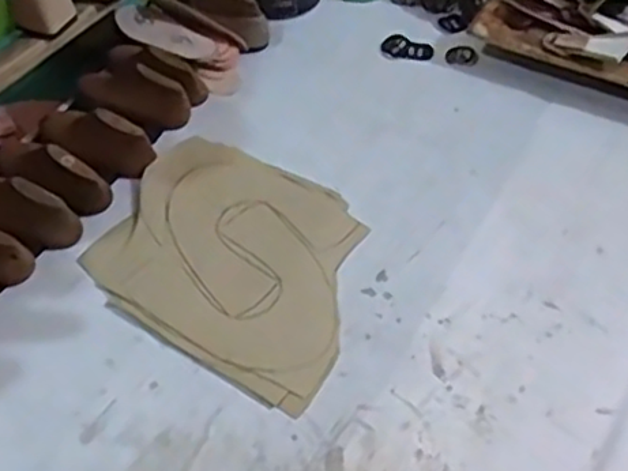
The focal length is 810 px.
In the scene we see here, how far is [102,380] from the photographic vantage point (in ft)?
2.25

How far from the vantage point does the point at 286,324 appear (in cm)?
71.6

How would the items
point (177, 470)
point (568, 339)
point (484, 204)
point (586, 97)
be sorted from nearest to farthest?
point (177, 470), point (568, 339), point (484, 204), point (586, 97)

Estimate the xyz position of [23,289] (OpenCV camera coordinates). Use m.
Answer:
(-0.265, 0.049, 0.748)

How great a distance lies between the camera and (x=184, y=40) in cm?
93.8

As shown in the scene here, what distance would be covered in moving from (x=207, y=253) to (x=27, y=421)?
0.21 meters

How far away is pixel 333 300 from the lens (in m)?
0.73

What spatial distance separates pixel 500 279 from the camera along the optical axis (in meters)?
0.74

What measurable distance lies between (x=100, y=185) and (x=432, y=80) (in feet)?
1.27

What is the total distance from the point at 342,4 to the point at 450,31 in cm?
13.9

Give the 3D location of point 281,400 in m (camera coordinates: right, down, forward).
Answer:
(-0.027, 0.138, 0.675)

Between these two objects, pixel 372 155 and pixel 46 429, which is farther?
pixel 372 155

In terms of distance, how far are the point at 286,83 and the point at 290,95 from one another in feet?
0.06

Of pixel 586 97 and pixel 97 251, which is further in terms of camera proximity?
pixel 586 97

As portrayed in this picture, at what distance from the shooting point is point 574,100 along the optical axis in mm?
903

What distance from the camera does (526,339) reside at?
70.5cm

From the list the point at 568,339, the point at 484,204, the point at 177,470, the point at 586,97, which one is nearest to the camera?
the point at 177,470

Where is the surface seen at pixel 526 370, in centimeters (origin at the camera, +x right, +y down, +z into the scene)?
(18.1, 11.5, 68.4)

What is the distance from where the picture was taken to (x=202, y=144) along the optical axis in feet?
2.78

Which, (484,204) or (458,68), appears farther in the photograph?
(458,68)

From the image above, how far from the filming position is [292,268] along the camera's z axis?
0.74m

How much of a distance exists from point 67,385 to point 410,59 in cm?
52.2

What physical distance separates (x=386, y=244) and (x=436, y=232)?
0.05 metres
